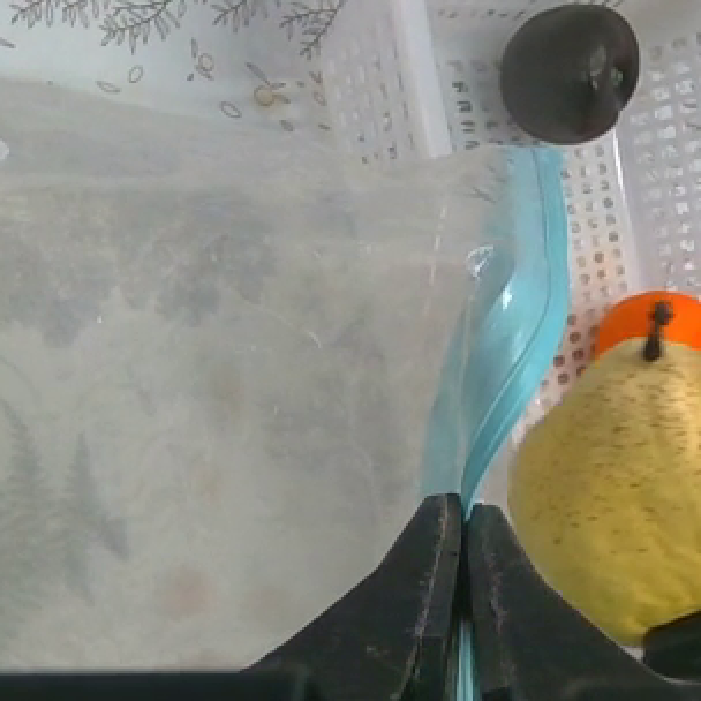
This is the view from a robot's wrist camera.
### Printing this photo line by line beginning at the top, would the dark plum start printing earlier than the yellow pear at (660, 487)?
Yes

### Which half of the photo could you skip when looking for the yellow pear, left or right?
Left

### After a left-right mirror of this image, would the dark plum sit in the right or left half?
Left

